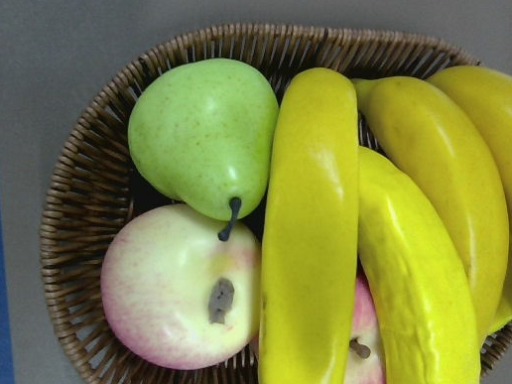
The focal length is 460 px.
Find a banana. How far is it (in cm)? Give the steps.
Location: (310, 230)
Opposite edges: (262, 260), (357, 263)
Span in the image = sqrt((357 - 262)^2 + (263 - 260)^2) = 95 px
Actual span ≈ 3.7 cm
Depth = focal length * actual span / span in the image = 460 * 3.7 / 95 = 17.9 cm
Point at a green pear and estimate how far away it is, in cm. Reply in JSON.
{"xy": [201, 123], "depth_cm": 19.1}
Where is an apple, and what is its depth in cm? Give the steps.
Location: (180, 287)
Opposite edges: (178, 368), (181, 203)
Span in the image = sqrt((181 - 178)^2 + (368 - 203)^2) = 165 px
Actual span ≈ 7.4 cm
Depth = focal length * actual span / span in the image = 460 * 7.4 / 165 = 20.6 cm
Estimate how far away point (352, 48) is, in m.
0.253
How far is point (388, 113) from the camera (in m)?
0.218
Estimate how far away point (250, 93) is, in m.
0.203
